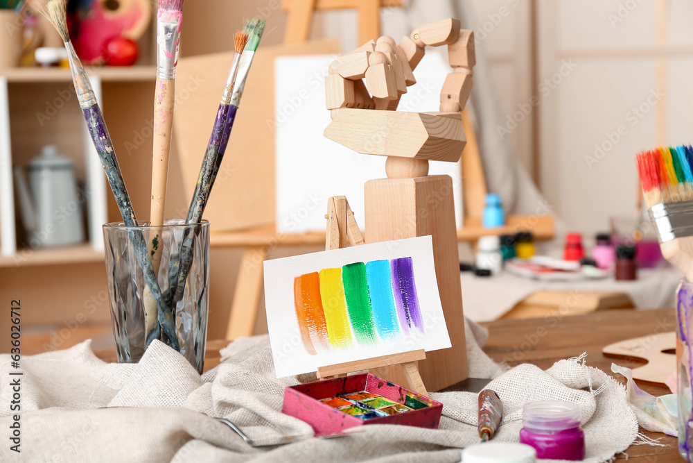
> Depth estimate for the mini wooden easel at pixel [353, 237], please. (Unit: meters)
0.835 meters
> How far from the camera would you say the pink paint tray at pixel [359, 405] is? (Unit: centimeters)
75.5 centimeters
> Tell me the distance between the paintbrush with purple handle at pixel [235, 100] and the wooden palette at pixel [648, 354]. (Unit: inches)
17.4 inches
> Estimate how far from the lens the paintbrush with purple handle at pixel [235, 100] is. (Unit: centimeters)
85.5 centimeters
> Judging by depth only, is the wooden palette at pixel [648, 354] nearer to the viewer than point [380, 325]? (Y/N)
N
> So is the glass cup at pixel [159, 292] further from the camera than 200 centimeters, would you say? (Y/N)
N
